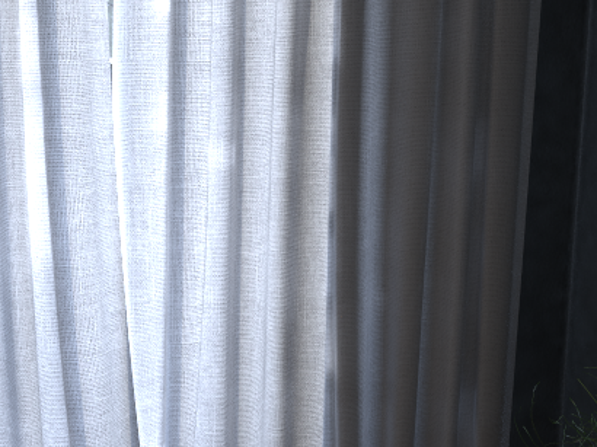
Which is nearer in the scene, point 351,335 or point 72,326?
point 72,326

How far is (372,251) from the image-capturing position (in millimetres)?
2745

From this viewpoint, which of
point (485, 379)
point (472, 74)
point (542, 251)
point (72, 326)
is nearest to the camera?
point (72, 326)

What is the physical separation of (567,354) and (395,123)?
0.86 m

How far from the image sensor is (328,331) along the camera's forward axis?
275cm

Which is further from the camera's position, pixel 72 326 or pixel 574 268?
pixel 574 268

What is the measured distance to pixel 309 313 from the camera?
267 cm

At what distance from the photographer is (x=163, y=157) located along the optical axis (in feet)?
8.31

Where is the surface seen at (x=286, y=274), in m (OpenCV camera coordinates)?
(-0.02, 0.11, 2.68)

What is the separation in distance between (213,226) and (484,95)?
0.66 m

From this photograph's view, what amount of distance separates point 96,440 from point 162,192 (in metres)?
0.49

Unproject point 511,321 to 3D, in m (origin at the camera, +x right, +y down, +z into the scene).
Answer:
(0.48, 0.22, 2.92)

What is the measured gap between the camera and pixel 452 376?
111 inches

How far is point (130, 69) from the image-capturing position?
247 centimetres

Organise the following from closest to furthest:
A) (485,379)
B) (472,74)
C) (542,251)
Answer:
(472,74) → (485,379) → (542,251)

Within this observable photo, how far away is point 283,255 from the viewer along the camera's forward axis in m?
2.68

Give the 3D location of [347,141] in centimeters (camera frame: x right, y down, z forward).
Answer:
(10, -17, 263)

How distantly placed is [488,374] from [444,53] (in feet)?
2.37

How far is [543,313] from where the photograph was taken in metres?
3.15

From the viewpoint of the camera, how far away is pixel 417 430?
287cm

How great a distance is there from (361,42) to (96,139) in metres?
0.57

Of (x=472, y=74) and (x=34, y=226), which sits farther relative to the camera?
(x=472, y=74)

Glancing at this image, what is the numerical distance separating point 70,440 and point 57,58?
0.73m
